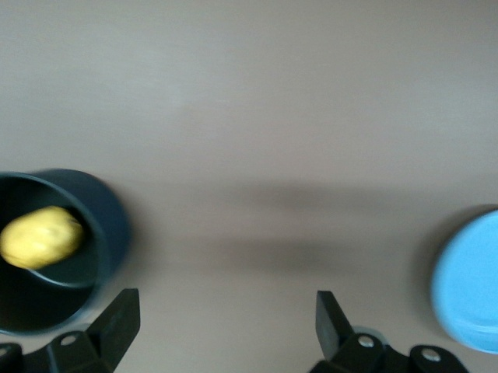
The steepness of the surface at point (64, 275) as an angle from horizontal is 2°.
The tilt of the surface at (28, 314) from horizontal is 78°.
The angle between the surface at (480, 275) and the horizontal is 3°.
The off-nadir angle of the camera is 9°.
